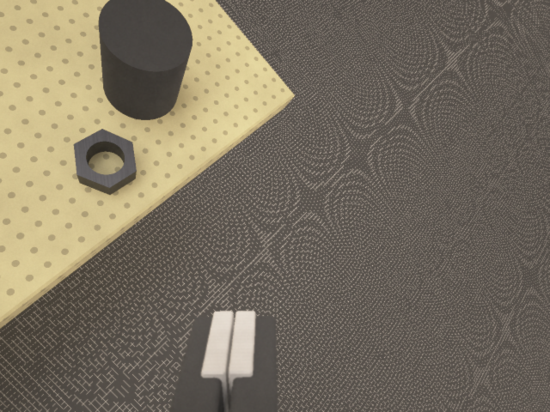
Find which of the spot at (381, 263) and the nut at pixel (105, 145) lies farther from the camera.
the spot at (381, 263)

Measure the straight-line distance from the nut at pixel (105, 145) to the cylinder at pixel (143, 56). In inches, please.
2.9 in

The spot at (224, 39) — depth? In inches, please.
13.6 in

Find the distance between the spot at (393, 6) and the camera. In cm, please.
152.2 cm

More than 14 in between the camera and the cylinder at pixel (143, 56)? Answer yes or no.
no

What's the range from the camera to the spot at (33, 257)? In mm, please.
247 mm

